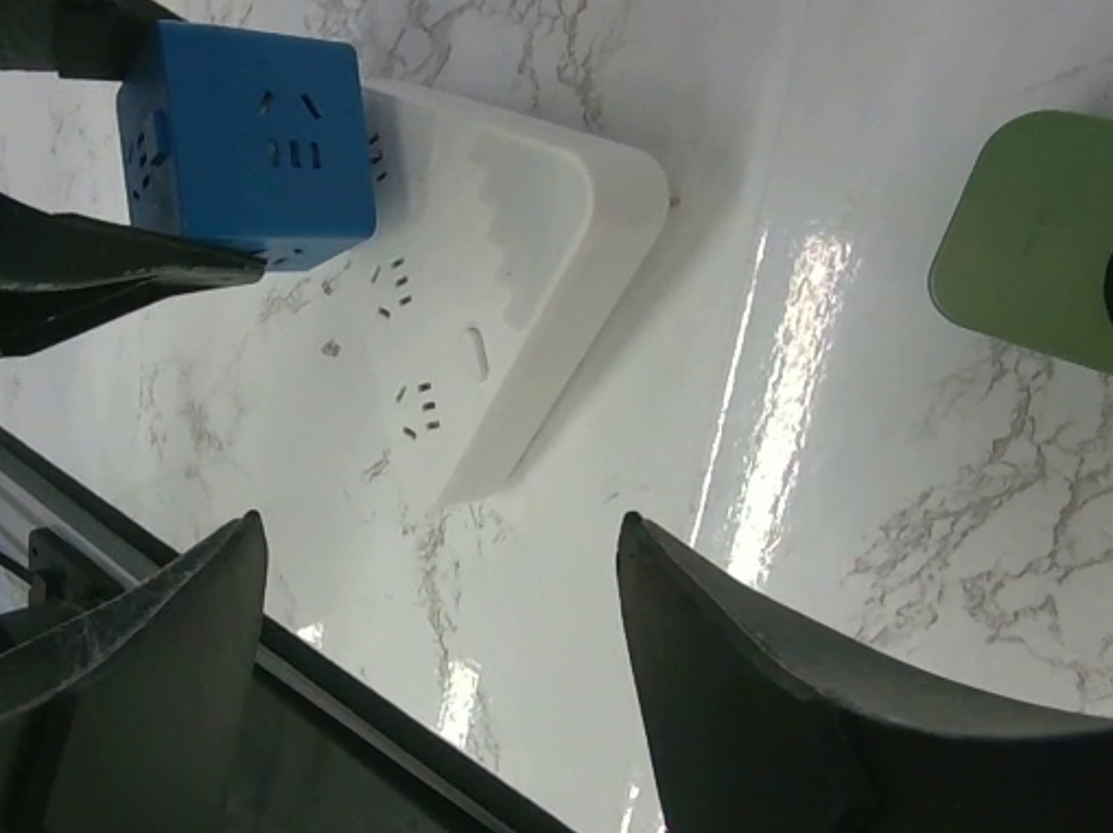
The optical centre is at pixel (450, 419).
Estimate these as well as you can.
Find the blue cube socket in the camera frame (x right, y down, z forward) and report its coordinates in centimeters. (-5.7, -8.0, 23.4)
